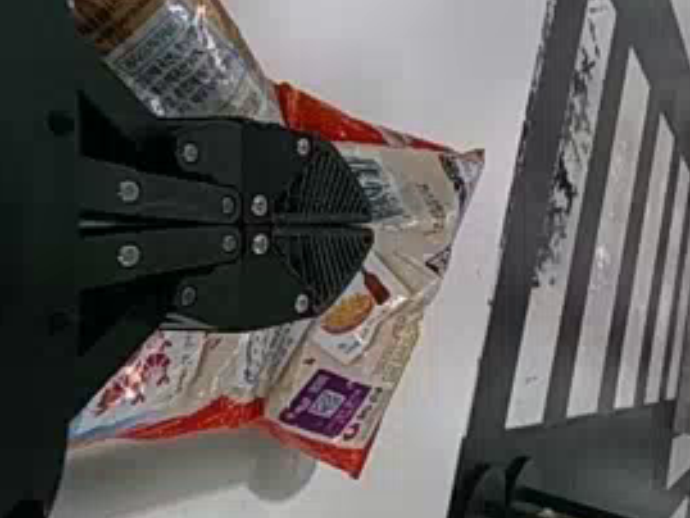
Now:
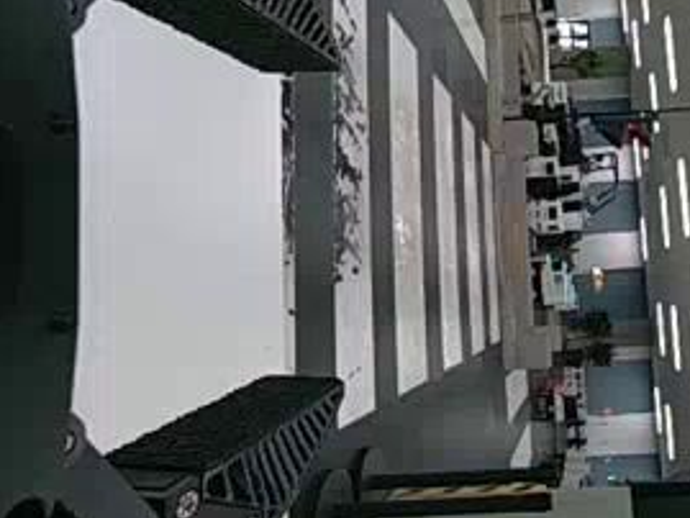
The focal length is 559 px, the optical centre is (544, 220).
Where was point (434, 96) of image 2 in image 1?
[658, 134]
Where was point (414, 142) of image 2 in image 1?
[630, 174]
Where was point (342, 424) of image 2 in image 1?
[509, 425]
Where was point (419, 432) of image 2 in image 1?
[577, 462]
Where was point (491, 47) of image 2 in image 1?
out of view
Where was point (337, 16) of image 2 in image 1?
[584, 40]
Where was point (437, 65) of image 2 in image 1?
[665, 106]
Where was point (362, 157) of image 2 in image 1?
[580, 176]
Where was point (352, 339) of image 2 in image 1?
[536, 347]
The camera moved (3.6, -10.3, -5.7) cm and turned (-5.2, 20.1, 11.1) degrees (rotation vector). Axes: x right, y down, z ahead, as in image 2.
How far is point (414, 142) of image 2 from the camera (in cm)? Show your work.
Match in image 1: (630, 174)
Lens distortion: small
With the camera's turn undone = (630, 174) rotated by (5.2, -20.1, -11.1) degrees = (417, 125)
Parallax in y = 125 - 142 = -17 px
Pixels from centre = 125 - 220 = -95 px
Depth = (focal length * move down - pixels from centre * move ahead) / parallax = (559 * (-10.3) - (-95) * (-5.7)) / (-17) = (-5757.7 - 541.5) / (-17) = -6299.2 / (-17) = 370.5 cm
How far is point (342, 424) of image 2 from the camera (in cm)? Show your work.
Match in image 1: (509, 425)
Lens distortion: small
With the camera's turn undone = (509, 425) rotated by (5.2, -20.1, -11.1) degrees = (343, 404)
Parallax in y = 404 - 424 = -20 px
Pixels from centre = 404 - 220 = 184 px
Depth = (focal length * move down - pixels from centre * move ahead) / parallax = (559 * (-10.3) - 184 * (-5.7)) / (-20) = (-5757.7 - (-1048.8)) / (-20) = -4708.9 / (-20) = 235.4 cm
